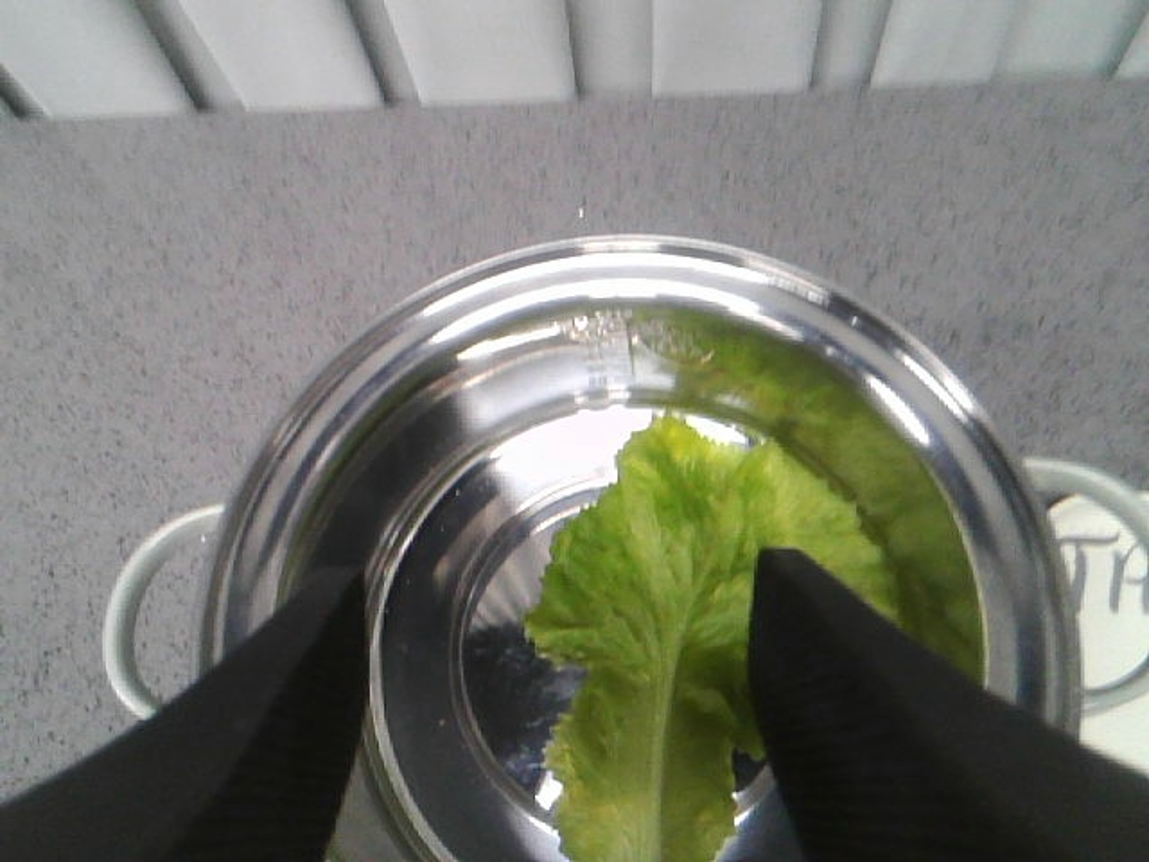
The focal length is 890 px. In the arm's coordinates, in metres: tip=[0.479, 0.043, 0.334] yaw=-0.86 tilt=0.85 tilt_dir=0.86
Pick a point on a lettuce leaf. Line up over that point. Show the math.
Lettuce leaf: at (649, 582)
Spot straight below the gripper: (631, 740)
Error right in the picture: about 0.008 m
Error up in the picture: about 0.052 m
Picture right, in the arm's axes = (cos(yaw), sin(yaw)) = (cos(-0.86), sin(-0.86)) = (0.652, -0.758)
Picture up, in the arm's axes = (-sin(yaw), cos(yaw)) = (0.758, 0.652)
Move = error right * picture right + error up * picture up = 0.008 * (0.652, -0.758) + 0.052 * (0.758, 0.652) = (0.045, 0.028) m
New position = tip + move = (0.479, 0.043) + (0.045, 0.028) = (0.524, 0.071) m
Distance to move = sqrt(0.045^2 + 0.028^2) = 0.053 m
Lined up before the move (within 0.02 m)? 0.053 >= 0.02, so no
